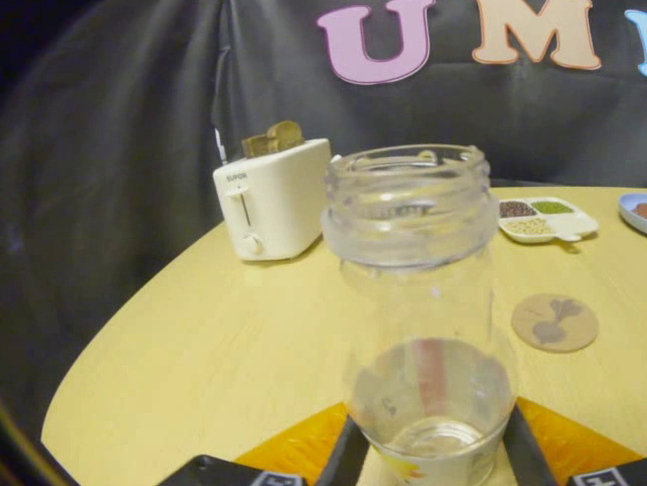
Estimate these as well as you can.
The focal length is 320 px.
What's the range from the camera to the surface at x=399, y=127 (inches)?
I'd estimate 29.5 inches.
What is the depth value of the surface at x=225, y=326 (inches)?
I'd say 15.0 inches.
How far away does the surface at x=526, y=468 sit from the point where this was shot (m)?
About 0.069 metres from the camera.
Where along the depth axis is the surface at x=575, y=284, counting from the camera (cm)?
Its depth is about 27.5 centimetres.
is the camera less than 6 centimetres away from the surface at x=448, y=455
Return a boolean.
false
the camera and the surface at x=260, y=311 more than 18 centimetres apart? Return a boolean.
true
